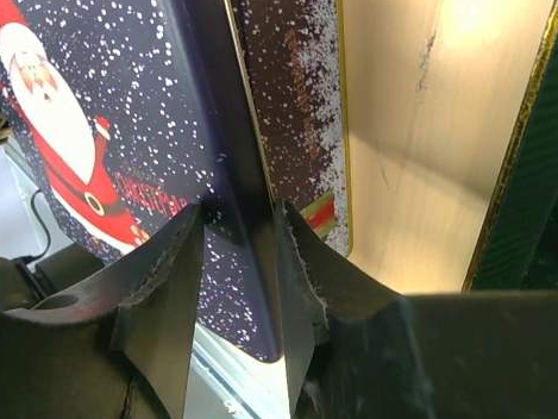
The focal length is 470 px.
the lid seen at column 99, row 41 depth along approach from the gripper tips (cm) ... 3.1
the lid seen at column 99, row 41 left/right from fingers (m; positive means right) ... -0.040
